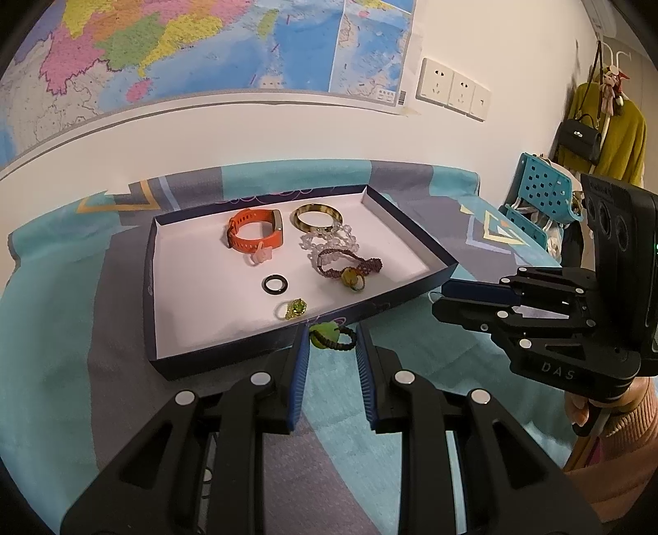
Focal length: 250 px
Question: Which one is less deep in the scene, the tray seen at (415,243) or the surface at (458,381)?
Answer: the surface at (458,381)

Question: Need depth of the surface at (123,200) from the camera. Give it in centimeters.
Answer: 25.7 centimeters

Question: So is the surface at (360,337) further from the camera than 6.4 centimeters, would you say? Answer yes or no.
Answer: yes

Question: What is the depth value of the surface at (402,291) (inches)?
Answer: 8.6 inches

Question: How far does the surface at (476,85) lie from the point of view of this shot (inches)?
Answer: 15.4 inches

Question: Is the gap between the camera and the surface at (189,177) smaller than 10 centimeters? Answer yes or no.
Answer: no

